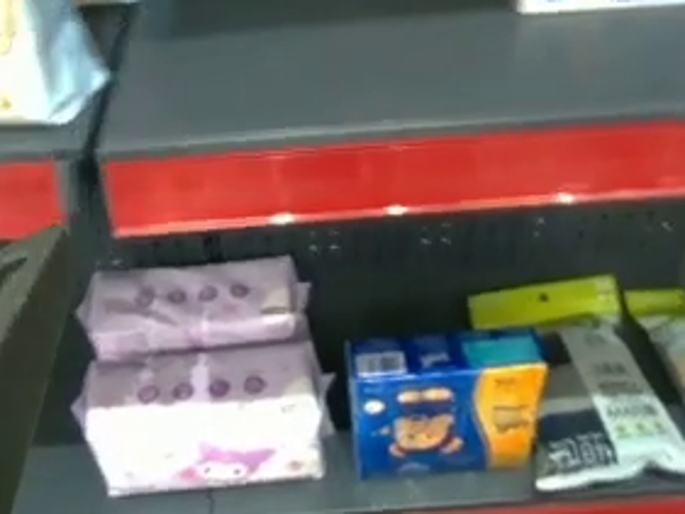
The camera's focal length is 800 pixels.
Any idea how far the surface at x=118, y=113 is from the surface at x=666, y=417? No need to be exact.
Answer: 58 cm
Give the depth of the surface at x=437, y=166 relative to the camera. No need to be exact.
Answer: 44 cm
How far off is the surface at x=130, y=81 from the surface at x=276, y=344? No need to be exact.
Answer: 35 cm
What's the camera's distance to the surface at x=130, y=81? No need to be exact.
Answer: 49 cm
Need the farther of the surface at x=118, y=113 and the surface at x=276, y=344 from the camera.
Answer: the surface at x=276, y=344
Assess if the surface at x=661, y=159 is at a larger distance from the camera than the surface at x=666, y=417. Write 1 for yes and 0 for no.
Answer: 0
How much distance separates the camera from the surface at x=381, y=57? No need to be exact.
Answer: 50 cm
